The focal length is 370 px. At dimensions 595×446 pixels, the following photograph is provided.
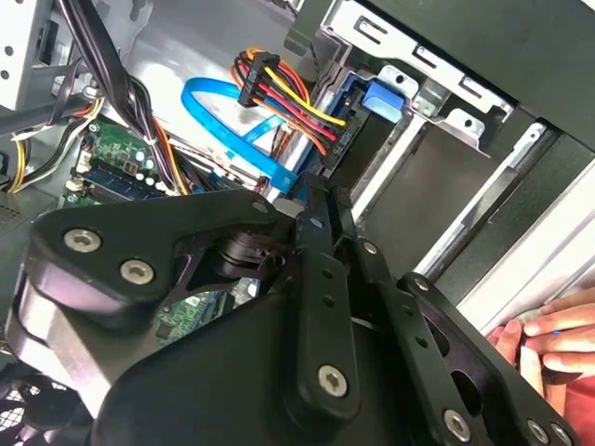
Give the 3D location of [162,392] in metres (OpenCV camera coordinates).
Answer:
(-0.020, 0.026, 0.056)

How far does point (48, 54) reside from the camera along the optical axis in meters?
0.28

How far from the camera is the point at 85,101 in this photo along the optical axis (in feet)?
0.89

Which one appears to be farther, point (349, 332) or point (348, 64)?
point (348, 64)

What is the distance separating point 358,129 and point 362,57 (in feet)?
0.10

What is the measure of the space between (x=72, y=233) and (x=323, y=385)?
5.4 cm

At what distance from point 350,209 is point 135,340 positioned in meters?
0.10

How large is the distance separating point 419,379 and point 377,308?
27 mm

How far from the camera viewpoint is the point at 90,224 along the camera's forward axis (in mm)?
73

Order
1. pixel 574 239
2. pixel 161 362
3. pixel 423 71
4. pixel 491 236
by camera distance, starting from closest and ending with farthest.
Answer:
pixel 161 362, pixel 423 71, pixel 491 236, pixel 574 239

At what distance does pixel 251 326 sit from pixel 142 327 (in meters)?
0.02

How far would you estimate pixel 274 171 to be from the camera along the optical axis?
15.5 cm

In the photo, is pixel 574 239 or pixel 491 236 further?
pixel 574 239

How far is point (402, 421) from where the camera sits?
0.226ft

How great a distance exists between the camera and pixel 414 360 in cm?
7.5

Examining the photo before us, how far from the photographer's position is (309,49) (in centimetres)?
28.8

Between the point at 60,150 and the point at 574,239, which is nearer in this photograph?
the point at 60,150

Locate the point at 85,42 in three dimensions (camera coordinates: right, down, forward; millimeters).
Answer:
(-101, -86, 175)

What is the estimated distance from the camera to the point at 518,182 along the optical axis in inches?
6.05

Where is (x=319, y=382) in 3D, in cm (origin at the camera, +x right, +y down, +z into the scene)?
(0.4, 2.7, 6.1)

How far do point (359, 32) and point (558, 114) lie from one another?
0.08 meters

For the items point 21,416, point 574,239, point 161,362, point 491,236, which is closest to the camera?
point 161,362

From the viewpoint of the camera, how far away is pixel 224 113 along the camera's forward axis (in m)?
0.31
